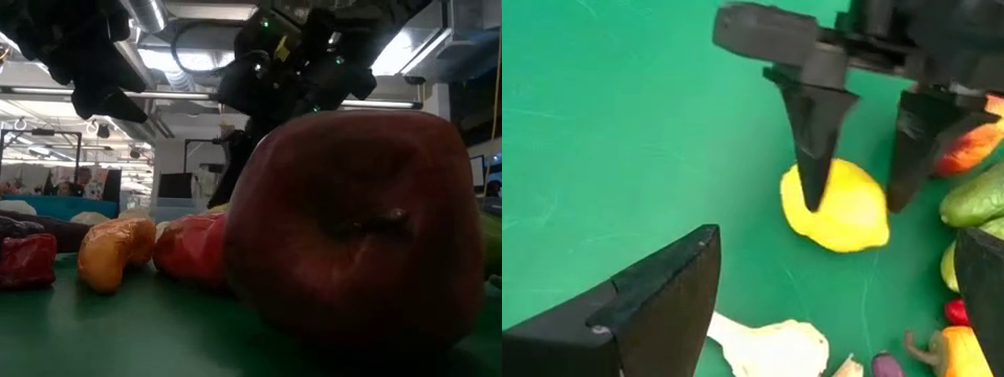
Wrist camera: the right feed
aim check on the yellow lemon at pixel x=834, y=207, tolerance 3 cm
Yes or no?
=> no
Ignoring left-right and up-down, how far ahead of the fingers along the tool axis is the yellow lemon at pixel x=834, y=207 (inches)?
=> about 5.5 in
